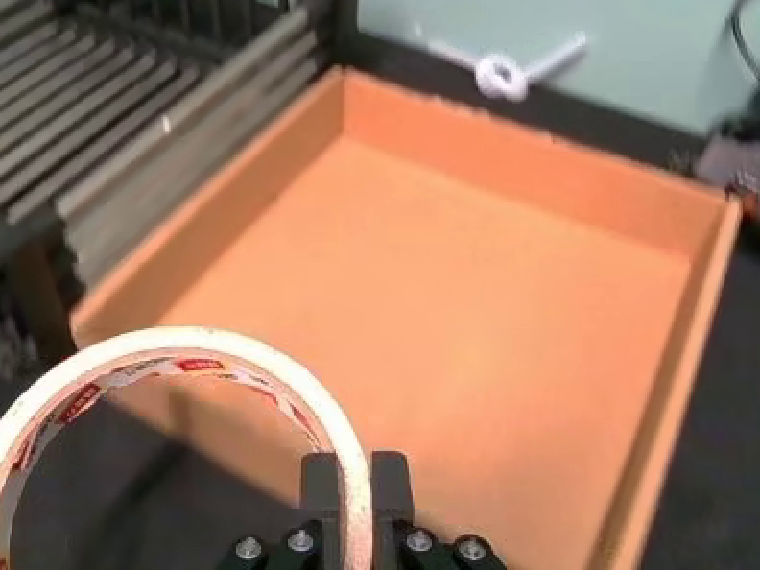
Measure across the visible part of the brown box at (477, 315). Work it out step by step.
True size ≈ 20.5 cm
Opposite edges: (226, 167), (677, 433)
Apparent size = √((677 - 226)² + (433 - 167)²) = 524 px
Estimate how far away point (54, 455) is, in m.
0.277
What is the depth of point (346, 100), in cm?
40.0
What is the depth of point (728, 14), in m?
0.373
